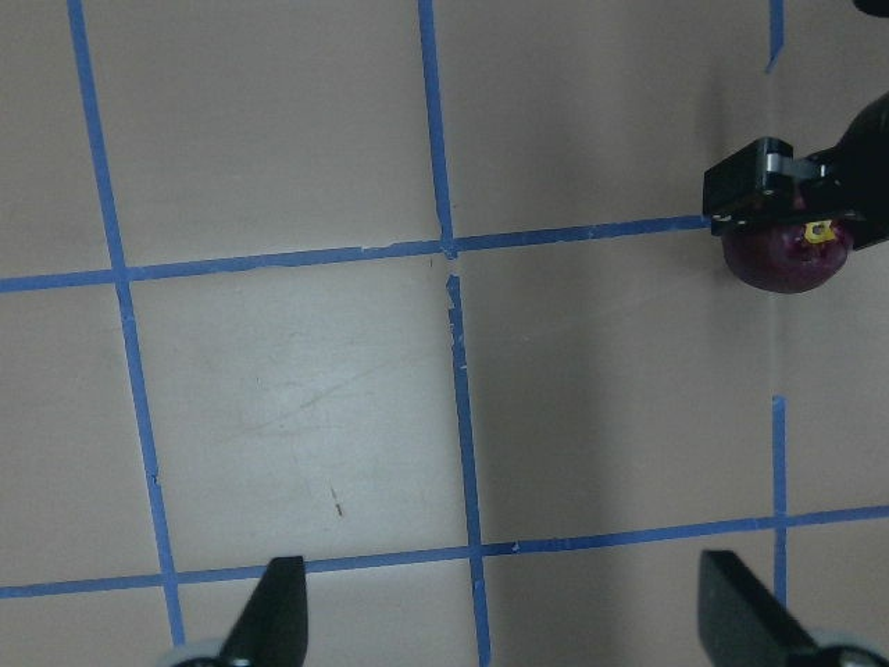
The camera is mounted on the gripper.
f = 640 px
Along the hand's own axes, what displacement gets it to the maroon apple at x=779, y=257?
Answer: 19.5 centimeters right, 7.8 centimeters up, 25.8 centimeters forward
